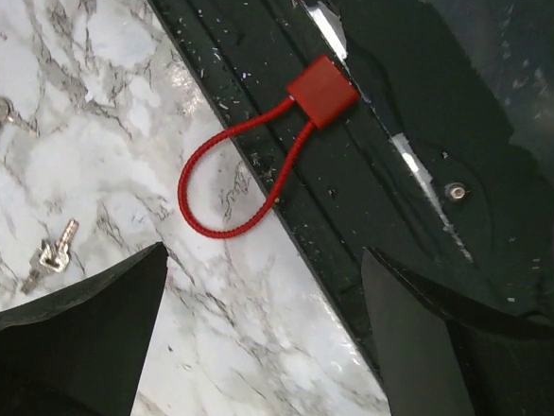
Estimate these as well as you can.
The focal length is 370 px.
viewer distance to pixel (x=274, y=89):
24.5 cm.
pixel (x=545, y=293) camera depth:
22.0 cm.
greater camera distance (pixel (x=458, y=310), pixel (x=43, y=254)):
Pixel (x=43, y=254).
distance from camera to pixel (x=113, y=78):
26.3 cm.
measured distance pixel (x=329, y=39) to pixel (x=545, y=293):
20.5 cm.
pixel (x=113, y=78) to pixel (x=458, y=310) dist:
26.5 cm.
